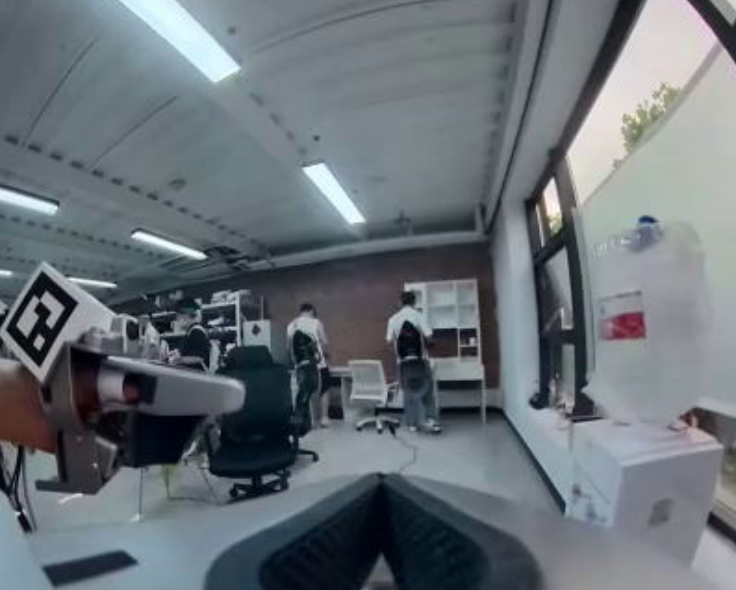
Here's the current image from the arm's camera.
farthest of the spot at pixel (429, 292) and the spot at pixel (215, 173)	the spot at pixel (429, 292)
depth reading for the spot at pixel (273, 410)	5.9 ft
the spot at pixel (251, 173) z distance from camera	9.4 ft
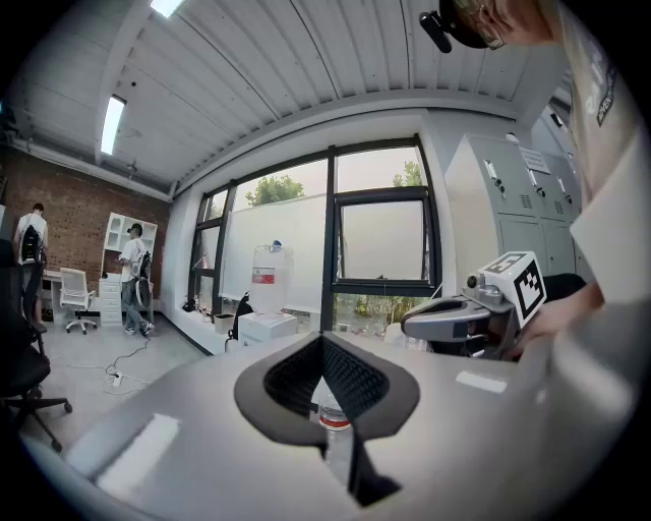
farthest of the spot at pixel (437, 238) and the spot at pixel (213, 188)	the spot at pixel (213, 188)
depth reading for the spot at pixel (412, 165)	4.3 ft
the spot at pixel (337, 246) z distance from camera	4.6 ft
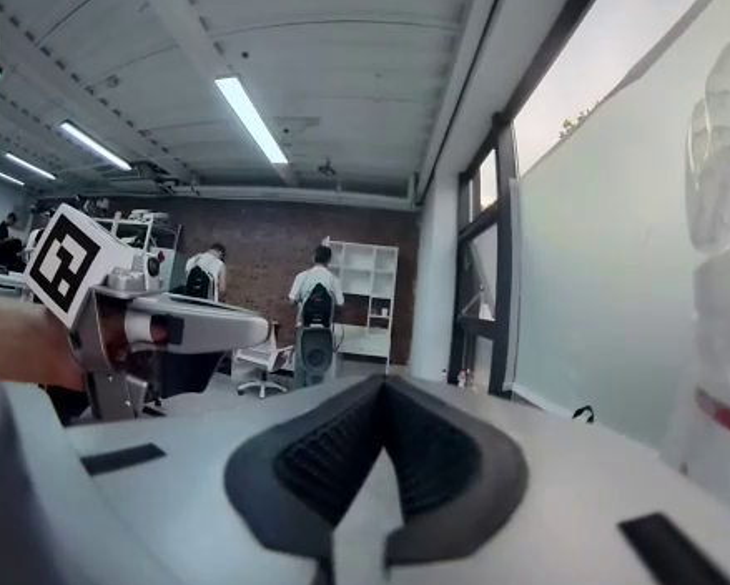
farthest of the spot at pixel (496, 158) and the spot at pixel (596, 180)	the spot at pixel (496, 158)
depth reading for the spot at pixel (536, 396)	3.5 ft
the spot at pixel (431, 160) z distance from camera	7.7 ft
